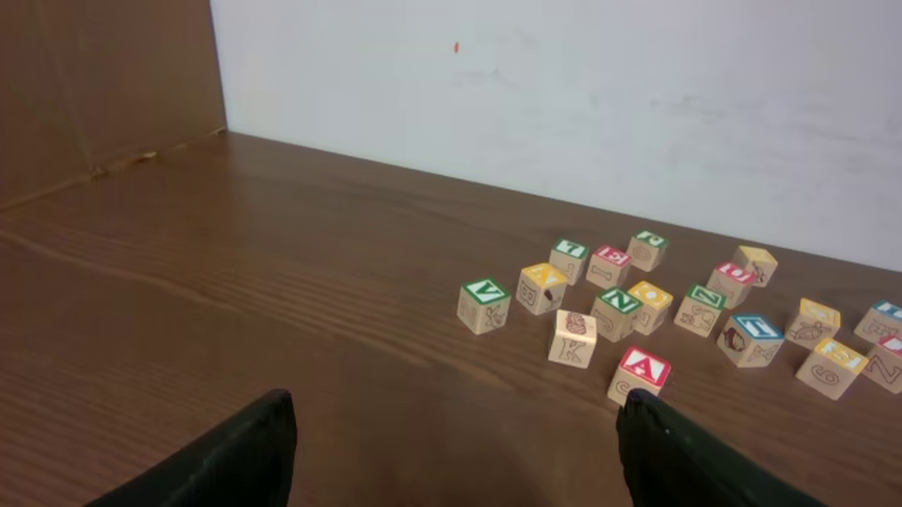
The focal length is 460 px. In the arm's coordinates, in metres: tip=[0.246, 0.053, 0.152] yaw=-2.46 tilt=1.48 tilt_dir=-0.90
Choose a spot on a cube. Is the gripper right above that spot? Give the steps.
Cube: at (571, 349)
Spot straight below the gripper: below the image
Offset right in the image ~ 0.104 m
Offset up in the image ~ 0.189 m
Image right, in the arm's axes = (cos(yaw), sin(yaw)) = (cos(-2.46), sin(-2.46)) = (-0.777, -0.630)
Image up, in the arm's axes = (-sin(yaw), cos(yaw)) = (0.630, -0.777)
Move = offset right * image right + offset up * image up = 0.104 * (-0.777, -0.630) + 0.189 * (0.630, -0.777) = (0.038, -0.212) m
New position = tip + move = (0.246, 0.053) + (0.038, -0.212) = (0.284, -0.159) m
Length of the move = sqrt(0.038**2 + (-0.212)**2) = 0.215 m
Lined up (within 0.02 m)? 0.215 >= 0.02, so no
